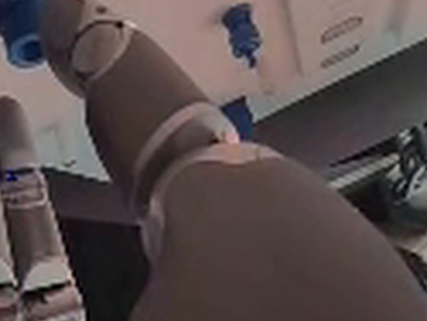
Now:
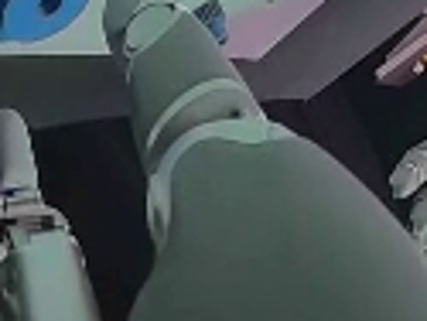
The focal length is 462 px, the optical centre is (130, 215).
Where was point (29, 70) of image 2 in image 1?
out of view
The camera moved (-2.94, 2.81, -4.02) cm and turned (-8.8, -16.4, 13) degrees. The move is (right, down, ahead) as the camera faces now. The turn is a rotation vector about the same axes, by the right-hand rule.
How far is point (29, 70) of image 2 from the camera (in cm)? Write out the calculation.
Same point in image 1: out of view, so can't triangulate
Depth ≈ 24.8 cm
